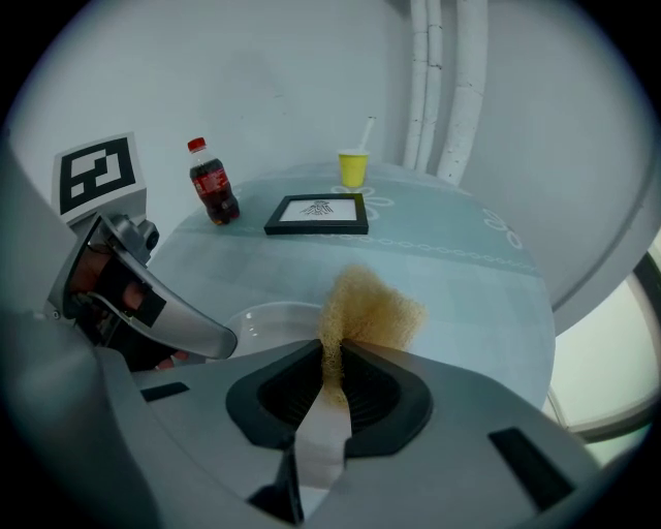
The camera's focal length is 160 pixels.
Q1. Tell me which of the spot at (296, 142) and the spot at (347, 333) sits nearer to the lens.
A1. Weighing the spot at (296, 142) against the spot at (347, 333) for camera distance, the nearer is the spot at (347, 333).

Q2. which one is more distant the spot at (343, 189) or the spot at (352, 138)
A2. In terms of distance to the camera, between the spot at (343, 189) and the spot at (352, 138) the larger belongs to the spot at (352, 138).

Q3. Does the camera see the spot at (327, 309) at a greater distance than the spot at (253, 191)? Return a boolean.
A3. False

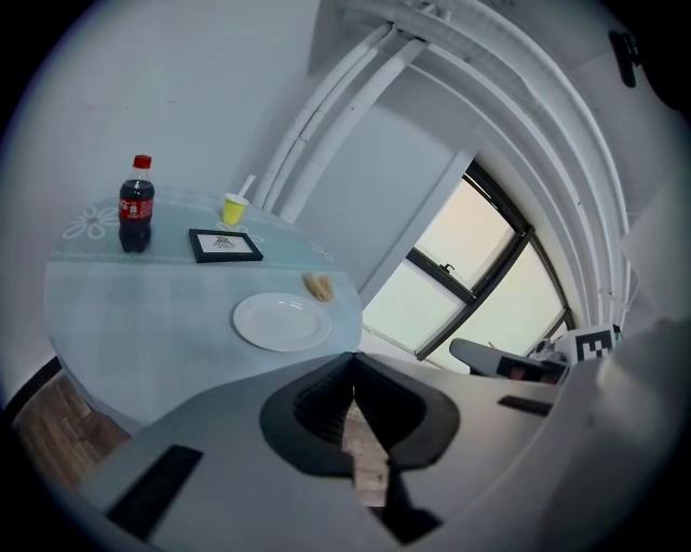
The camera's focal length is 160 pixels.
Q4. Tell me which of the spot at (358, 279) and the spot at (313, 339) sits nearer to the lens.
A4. Weighing the spot at (358, 279) against the spot at (313, 339) for camera distance, the nearer is the spot at (313, 339).

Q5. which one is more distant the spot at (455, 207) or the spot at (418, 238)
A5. In terms of distance to the camera, between the spot at (455, 207) and the spot at (418, 238) the larger belongs to the spot at (455, 207).

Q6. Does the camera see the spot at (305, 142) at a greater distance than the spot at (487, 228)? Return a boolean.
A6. False

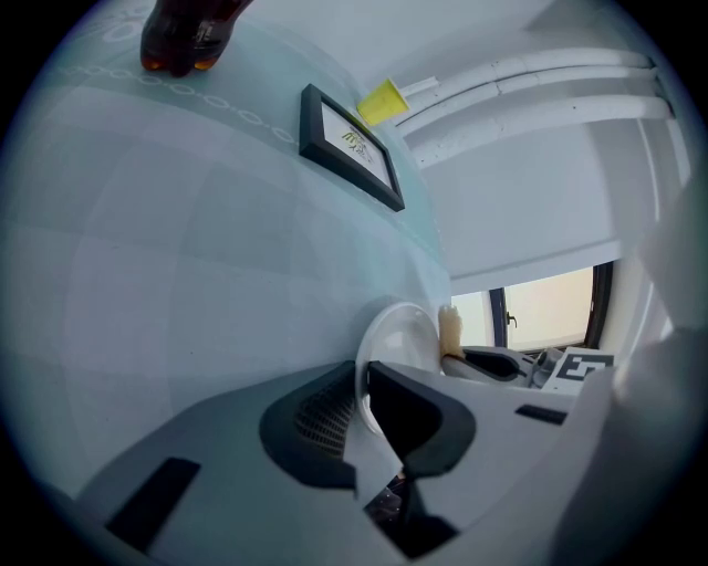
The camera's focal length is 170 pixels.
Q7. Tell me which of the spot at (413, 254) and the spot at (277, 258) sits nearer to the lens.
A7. Weighing the spot at (413, 254) against the spot at (277, 258) for camera distance, the nearer is the spot at (277, 258).

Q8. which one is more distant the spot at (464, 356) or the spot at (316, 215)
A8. In terms of distance to the camera, between the spot at (464, 356) and the spot at (316, 215) the larger belongs to the spot at (464, 356).

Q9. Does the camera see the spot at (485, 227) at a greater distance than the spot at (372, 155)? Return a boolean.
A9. True

